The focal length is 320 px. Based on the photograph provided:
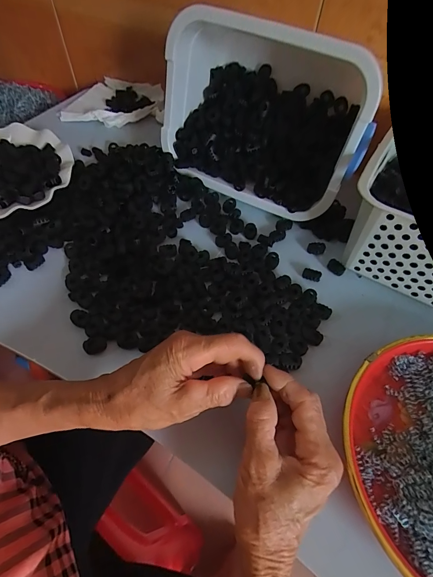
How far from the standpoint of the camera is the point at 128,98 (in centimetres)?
56.8

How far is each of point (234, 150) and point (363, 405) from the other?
14.08 inches

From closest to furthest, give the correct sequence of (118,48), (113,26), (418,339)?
(418,339) < (113,26) < (118,48)

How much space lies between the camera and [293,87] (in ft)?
1.433

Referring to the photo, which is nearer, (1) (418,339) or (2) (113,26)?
(1) (418,339)

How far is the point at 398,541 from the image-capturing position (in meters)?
0.239

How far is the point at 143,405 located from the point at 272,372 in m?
0.101

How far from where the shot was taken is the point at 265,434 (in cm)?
22.2

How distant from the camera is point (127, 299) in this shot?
349 millimetres

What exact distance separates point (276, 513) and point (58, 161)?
0.486 m

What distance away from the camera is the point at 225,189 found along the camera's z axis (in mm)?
448

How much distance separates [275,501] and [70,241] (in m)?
0.346

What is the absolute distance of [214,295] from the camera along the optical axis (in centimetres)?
36.1

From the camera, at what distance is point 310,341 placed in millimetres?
335

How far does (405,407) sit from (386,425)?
0.095 ft

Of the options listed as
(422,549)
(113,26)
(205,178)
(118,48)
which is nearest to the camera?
(422,549)

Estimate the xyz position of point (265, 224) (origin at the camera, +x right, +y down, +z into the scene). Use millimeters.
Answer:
(66, -86, 429)

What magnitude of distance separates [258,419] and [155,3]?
592 millimetres

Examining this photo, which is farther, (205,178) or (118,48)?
(118,48)

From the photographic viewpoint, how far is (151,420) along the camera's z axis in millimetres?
226

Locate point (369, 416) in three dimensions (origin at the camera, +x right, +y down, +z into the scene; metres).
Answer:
(0.143, 0.120, 0.296)

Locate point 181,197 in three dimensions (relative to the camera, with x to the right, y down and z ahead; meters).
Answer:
(-0.049, -0.129, 0.449)

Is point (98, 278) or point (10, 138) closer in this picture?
point (98, 278)
